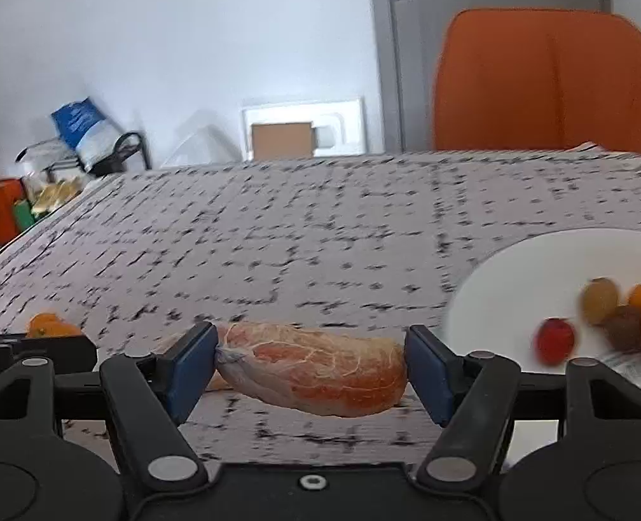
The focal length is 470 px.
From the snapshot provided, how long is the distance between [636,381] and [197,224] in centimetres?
36.8

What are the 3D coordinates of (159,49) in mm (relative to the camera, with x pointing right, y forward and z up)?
(-646, 1691, 836)

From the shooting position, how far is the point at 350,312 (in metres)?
0.29

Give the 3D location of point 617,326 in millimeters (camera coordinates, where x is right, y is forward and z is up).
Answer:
(158, 216, -38)

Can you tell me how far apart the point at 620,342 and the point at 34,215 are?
7.747 ft

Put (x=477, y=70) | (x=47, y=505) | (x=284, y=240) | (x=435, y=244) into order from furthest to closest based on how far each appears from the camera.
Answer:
(x=477, y=70), (x=284, y=240), (x=435, y=244), (x=47, y=505)

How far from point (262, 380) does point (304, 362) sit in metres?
0.01

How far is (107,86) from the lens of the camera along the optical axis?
5.934 ft

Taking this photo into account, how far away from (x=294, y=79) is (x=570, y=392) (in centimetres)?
175.8

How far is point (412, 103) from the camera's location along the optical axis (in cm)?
164.1

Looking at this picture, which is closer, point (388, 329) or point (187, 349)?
point (187, 349)

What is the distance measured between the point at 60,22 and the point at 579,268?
2.18m

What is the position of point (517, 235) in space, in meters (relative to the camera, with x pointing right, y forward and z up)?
(0.151, 0.343, 0.017)

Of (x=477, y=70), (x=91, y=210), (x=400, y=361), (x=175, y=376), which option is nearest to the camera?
(x=175, y=376)

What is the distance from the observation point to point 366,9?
1.50m

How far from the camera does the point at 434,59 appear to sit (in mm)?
1546

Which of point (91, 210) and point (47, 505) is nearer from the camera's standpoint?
point (47, 505)

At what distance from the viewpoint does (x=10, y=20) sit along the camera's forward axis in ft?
5.47

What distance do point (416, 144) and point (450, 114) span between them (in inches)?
43.56

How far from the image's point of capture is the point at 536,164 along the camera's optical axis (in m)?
0.46

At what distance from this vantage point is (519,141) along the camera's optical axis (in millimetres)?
690

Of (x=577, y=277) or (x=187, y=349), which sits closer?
(x=187, y=349)

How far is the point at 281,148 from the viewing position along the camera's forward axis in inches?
69.42
